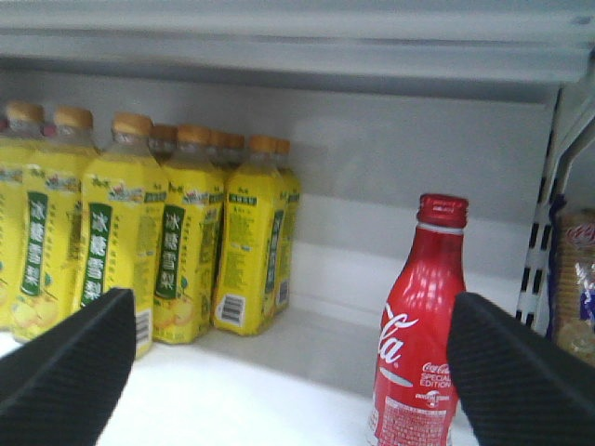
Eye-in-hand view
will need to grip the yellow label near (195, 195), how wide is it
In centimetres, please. Maybe 5.5 cm.
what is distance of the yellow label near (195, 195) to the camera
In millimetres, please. The camera is 436 mm from the yellow label near (195, 195).
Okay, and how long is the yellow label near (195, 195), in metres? 0.172 m end to end.
